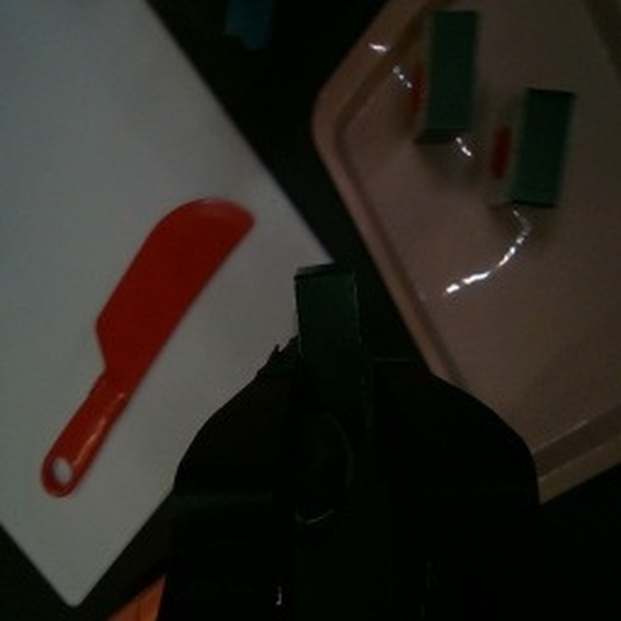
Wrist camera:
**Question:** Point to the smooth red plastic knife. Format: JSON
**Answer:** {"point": [151, 323]}

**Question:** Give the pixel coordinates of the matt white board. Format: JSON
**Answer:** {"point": [98, 171]}

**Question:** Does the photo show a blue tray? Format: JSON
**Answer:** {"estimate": false}

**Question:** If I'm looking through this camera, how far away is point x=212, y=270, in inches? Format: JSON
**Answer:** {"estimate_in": 8.6}

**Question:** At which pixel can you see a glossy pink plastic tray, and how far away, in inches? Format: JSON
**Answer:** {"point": [425, 231], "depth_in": 8.1}

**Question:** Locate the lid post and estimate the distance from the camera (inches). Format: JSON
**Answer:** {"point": null, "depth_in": null}

